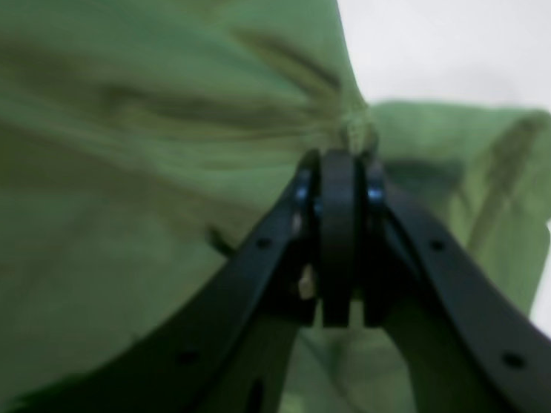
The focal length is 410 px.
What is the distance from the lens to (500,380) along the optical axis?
0.158 feet

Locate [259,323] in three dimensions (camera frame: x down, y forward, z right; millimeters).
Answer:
(20, 70, -2)

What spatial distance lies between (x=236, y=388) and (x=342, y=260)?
36 mm

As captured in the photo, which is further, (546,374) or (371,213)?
(371,213)

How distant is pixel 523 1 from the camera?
0.381 ft

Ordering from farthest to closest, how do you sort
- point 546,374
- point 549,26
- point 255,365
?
point 549,26, point 255,365, point 546,374

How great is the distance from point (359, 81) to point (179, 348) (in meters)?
0.098

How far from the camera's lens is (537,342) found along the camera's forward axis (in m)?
0.054

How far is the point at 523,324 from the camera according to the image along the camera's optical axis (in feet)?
0.189

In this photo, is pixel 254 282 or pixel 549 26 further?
pixel 549 26

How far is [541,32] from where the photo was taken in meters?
0.116

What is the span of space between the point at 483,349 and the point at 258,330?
0.036 metres

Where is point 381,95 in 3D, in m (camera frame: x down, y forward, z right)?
(-0.036, 0.127, 0.034)

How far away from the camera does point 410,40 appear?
127 mm

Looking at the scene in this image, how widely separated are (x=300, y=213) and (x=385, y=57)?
0.069m

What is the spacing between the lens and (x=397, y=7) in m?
0.127

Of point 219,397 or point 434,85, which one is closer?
point 219,397

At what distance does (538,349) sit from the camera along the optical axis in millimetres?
53

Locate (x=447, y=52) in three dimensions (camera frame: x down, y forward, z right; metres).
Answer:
(-0.050, 0.125, 0.056)

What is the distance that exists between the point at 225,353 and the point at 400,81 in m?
0.104

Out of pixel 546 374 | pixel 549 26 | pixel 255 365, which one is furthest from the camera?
pixel 549 26

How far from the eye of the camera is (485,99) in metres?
0.124
